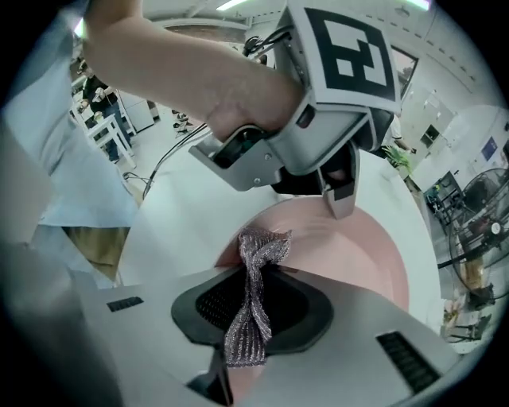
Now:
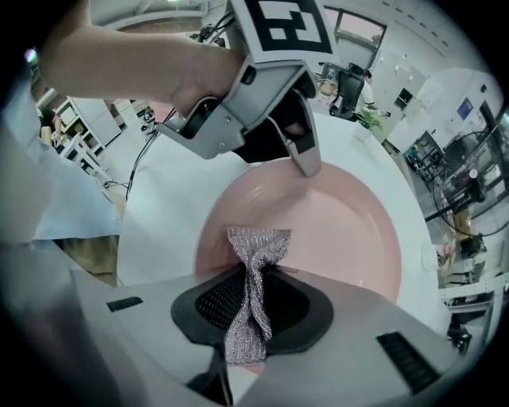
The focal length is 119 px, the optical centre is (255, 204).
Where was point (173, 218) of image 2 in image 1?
[189, 233]
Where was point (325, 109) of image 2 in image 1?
hidden
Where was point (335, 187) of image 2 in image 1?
[358, 232]
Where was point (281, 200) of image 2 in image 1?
[303, 239]
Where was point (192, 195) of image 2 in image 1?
[212, 215]
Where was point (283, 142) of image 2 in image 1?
[321, 185]
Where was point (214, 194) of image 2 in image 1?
[235, 218]
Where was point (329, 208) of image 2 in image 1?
[349, 253]
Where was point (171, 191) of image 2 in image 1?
[191, 204]
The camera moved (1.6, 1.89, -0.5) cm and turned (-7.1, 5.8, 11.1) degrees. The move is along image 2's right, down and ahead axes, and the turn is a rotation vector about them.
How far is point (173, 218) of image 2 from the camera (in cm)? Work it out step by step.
In image 1: (189, 233)
Lens distortion: too large to triangulate
Depth by eye ≈ 13.5 cm
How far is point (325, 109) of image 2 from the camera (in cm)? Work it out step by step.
In image 1: hidden, so can't triangulate
Depth by eye ≈ 199.7 cm
